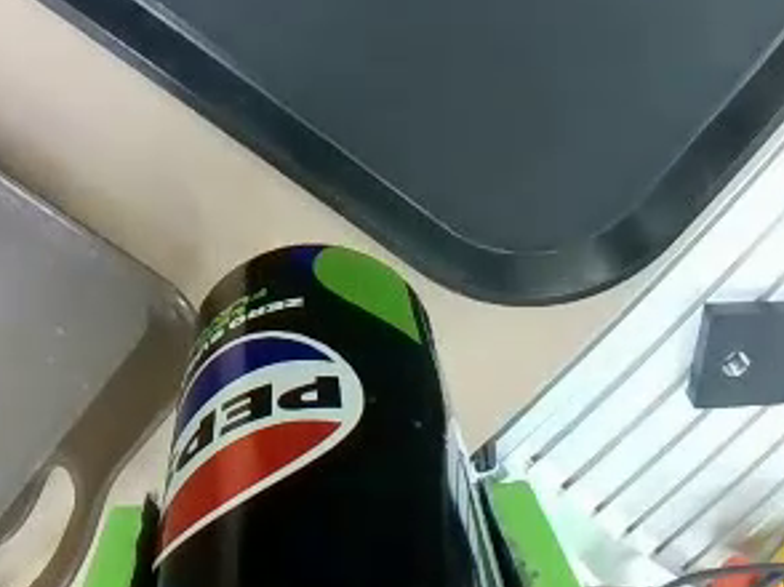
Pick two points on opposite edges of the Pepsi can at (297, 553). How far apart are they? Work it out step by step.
Actual size ≈ 4.3 cm
Edge pixels: (158, 553), (494, 553)
Size in pixels = 494 − 158 = 336 px
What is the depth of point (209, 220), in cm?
32.1
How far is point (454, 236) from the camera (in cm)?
31.7
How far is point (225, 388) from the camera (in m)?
0.15
